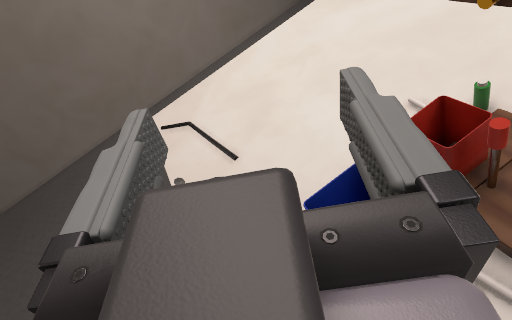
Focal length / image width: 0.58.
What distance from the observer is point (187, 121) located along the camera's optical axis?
1118 millimetres

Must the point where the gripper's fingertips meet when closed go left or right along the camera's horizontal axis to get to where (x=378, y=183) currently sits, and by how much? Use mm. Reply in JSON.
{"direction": "right", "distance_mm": 51}

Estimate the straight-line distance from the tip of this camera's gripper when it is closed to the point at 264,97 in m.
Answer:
0.858

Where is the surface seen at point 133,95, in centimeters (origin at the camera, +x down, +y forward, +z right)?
(-67.0, 313.8, -127.2)

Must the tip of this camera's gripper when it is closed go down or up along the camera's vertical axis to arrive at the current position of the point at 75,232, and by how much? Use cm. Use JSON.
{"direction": "down", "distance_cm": 4.8}

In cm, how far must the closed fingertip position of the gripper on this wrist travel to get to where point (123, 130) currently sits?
6.0

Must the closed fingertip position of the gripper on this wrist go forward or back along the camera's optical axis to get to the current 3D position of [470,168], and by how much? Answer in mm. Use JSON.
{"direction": "forward", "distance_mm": 343}

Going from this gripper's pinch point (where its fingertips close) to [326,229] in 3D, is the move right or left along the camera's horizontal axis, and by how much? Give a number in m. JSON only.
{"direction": "right", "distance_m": 0.021}

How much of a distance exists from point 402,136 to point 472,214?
0.033 m

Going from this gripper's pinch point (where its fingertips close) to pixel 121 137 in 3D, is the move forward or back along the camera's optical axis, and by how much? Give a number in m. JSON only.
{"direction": "back", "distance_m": 0.021}

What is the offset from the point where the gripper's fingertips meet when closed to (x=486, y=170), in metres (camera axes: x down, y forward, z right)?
(0.042, 0.339, 0.382)

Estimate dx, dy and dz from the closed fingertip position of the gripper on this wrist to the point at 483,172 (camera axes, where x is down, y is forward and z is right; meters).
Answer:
(0.045, 0.339, 0.377)

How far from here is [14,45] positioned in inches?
99.75

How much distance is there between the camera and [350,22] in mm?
1066

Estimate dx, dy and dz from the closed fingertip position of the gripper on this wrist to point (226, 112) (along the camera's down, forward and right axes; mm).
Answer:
(-139, 882, -97)

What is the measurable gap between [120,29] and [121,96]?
64.4 centimetres

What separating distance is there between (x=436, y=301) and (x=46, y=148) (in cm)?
367.8

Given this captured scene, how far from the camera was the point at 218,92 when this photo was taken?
1.159 meters

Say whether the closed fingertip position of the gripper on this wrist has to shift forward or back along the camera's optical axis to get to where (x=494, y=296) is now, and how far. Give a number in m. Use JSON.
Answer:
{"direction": "forward", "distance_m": 0.258}

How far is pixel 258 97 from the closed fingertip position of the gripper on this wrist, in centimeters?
87.4
